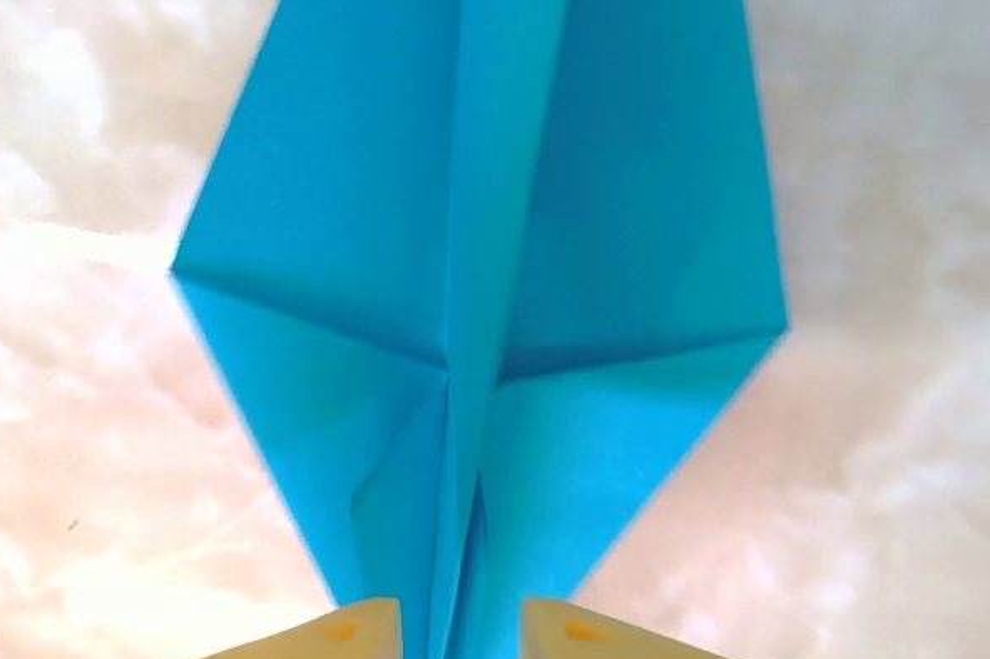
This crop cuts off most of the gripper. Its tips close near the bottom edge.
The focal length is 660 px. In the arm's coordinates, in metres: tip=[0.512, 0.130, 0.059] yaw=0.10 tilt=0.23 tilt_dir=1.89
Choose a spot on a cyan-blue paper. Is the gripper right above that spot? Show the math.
Cyan-blue paper: pixel (475, 268)
Spot straight below the gripper: (470, 521)
Offset right in the image ~ 0.001 m
Offset up in the image ~ 0.048 m
Image right, in the arm's axes = (cos(yaw), sin(yaw)) = (cos(0.10), sin(0.10)) = (0.995, 0.100)
Image up, in the arm's axes = (-sin(yaw), cos(yaw)) = (-0.100, 0.995)
Move = offset right * image right + offset up * image up = 0.001 * (0.995, 0.100) + 0.048 * (-0.100, 0.995) = (-0.004, 0.048) m
Goal = tip + move = (0.512, 0.130) + (-0.004, 0.048) = (0.508, 0.178) m
Length of the move = sqrt((-0.004)**2 + 0.048**2) = 0.048 m
Lined up (within 0.02 m)? 0.048 >= 0.02, so no
